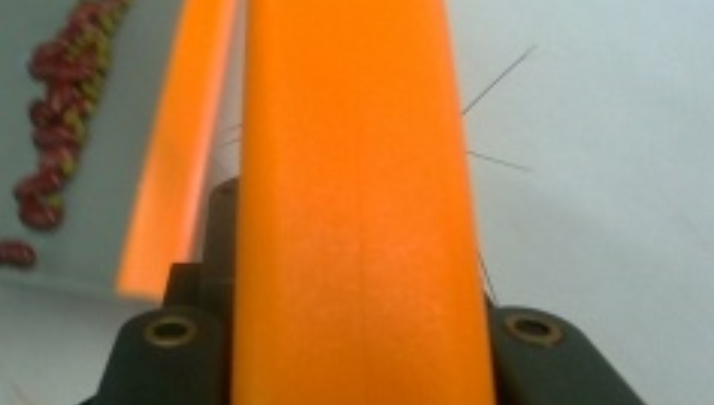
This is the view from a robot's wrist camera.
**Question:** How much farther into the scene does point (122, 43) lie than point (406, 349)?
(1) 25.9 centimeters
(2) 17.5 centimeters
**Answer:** 2

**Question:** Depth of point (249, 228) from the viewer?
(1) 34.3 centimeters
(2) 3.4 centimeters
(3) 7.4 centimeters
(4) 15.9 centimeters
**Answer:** 3

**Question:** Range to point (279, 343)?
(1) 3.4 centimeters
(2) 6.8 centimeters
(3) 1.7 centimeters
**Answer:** 2

